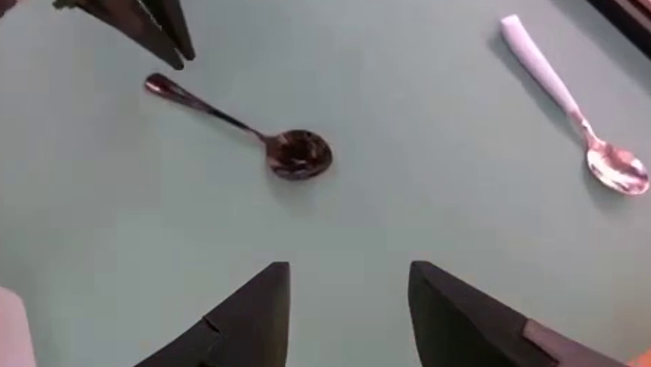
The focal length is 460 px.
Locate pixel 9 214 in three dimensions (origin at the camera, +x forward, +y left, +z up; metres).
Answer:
(0.337, 0.238, -0.023)

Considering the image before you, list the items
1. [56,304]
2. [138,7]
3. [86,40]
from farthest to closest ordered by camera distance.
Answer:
[86,40]
[56,304]
[138,7]

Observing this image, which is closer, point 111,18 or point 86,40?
point 111,18

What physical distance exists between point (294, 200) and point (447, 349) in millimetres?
243

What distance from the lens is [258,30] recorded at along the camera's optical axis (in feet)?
1.243

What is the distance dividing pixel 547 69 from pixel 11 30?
0.444 m

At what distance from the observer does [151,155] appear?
345 millimetres

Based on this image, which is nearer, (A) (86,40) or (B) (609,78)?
(B) (609,78)

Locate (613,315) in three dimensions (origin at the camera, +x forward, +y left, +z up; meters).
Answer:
(0.278, -0.177, -0.081)

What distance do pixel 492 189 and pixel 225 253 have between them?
0.188m

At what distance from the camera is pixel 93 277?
12.33 inches

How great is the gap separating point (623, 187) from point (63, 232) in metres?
0.386

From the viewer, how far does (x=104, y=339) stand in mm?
297

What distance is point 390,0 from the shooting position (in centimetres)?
37.8

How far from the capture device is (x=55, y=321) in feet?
0.997

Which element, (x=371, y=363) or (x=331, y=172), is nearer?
(x=371, y=363)

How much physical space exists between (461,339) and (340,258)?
0.227m

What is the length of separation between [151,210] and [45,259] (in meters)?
0.083

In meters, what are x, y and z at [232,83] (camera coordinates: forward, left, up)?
(0.362, 0.073, 0.078)

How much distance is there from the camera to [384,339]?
0.283 m

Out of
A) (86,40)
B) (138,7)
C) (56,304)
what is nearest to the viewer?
(138,7)

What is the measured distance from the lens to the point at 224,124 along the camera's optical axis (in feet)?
1.147

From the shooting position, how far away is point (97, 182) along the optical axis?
13.41 inches
